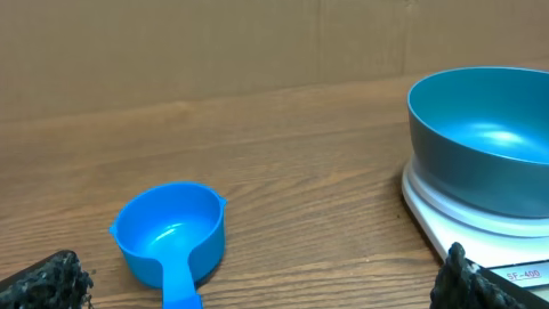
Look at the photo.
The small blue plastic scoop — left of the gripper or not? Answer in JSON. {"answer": true}
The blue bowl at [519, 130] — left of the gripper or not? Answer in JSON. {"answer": false}
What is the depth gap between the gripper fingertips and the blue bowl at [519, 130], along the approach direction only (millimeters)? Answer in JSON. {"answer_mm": 252}
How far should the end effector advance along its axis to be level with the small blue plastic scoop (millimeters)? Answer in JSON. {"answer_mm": 191}
